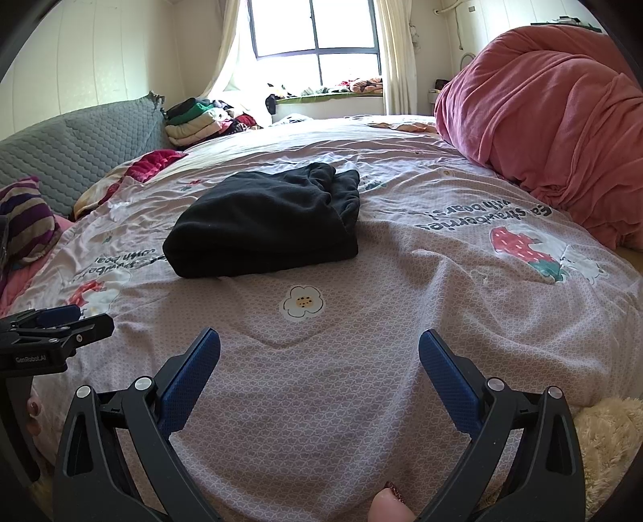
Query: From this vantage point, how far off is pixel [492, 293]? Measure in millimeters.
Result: around 150 mm
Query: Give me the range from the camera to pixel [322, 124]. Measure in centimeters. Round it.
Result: around 130 cm
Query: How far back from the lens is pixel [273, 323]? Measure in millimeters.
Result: around 173 mm
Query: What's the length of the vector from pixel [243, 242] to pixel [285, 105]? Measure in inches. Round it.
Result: around 114 in
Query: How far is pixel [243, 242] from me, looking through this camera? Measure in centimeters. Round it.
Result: around 21 cm
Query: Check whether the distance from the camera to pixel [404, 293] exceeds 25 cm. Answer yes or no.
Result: no
